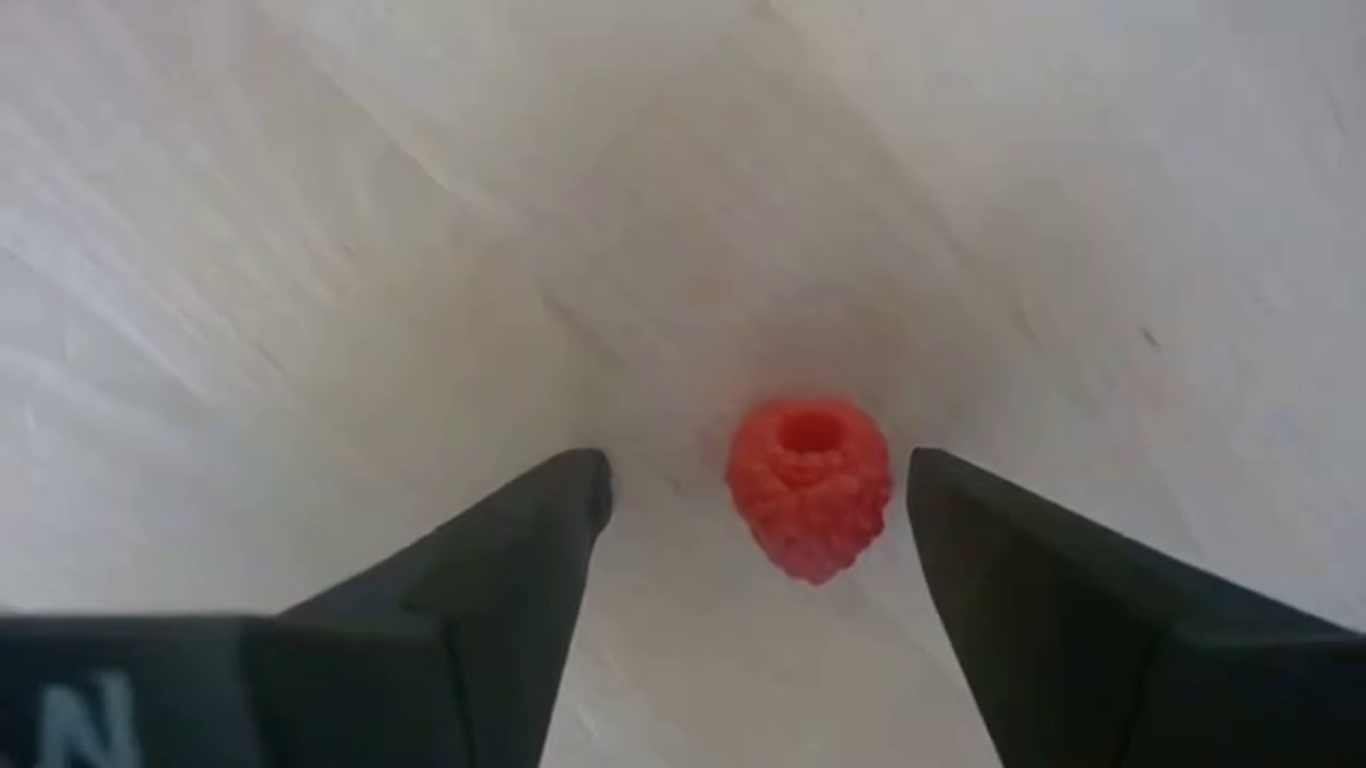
Question: How about the red berry, does it exceed 0.01 m across?
Answer: Yes.

Question: Quick one: depth of the red berry, in meters?
Answer: 0.086 m.

